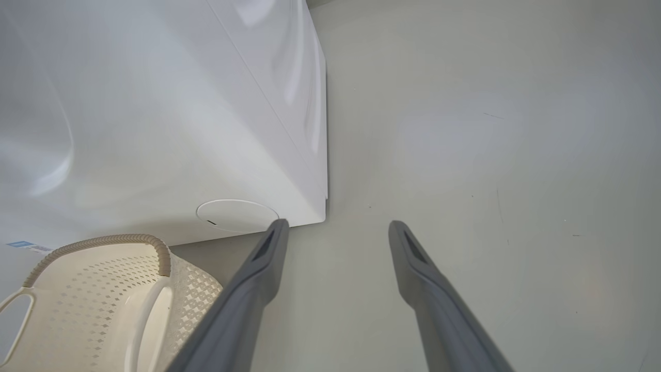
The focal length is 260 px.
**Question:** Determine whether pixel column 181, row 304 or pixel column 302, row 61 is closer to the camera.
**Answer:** Pixel column 181, row 304, I think.

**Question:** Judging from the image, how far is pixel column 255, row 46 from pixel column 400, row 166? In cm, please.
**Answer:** Approximately 26.4 centimeters.

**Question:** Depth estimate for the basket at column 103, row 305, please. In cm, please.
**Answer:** About 41.7 centimeters from the camera.

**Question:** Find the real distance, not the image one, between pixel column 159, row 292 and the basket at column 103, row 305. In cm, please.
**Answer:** ~29.1 centimeters

